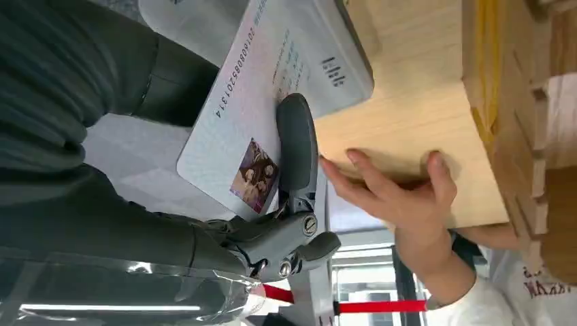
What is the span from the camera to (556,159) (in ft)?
0.530

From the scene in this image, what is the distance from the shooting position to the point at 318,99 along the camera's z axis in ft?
0.627

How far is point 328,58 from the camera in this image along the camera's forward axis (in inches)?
6.45

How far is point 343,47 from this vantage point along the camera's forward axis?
0.515ft

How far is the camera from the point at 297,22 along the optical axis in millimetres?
143

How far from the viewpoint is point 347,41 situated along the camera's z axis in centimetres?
15.6

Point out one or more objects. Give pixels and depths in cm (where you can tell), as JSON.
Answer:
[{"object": "flat grey sensor", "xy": [331, 62], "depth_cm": 16.6}, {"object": "pale ID card", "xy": [251, 117]}]

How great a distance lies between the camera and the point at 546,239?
0.151m
